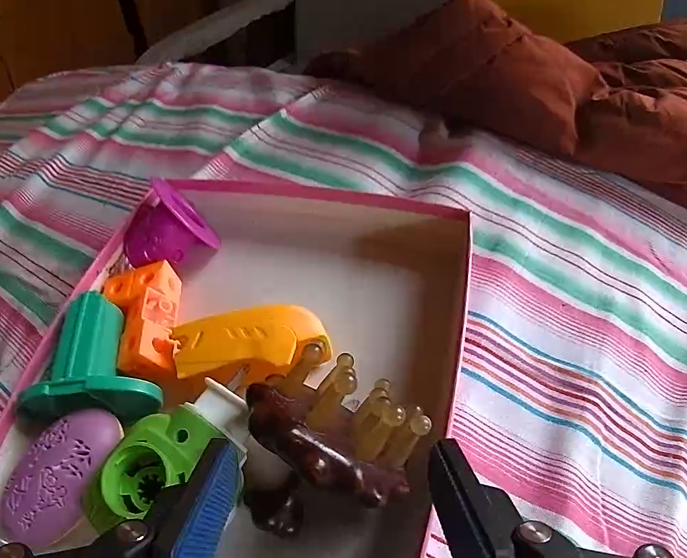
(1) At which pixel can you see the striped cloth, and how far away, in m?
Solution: (657, 298), 0.214 metres
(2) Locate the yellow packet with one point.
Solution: I can't see the yellow packet here.
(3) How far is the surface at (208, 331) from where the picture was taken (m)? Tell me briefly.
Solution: The distance from the camera to the surface at (208, 331) is 0.177 metres.
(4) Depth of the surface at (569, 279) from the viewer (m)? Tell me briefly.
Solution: The surface at (569, 279) appears at a camera distance of 0.224 metres.
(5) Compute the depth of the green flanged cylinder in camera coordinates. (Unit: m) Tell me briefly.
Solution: From the lens, the green flanged cylinder is about 0.160 metres away.
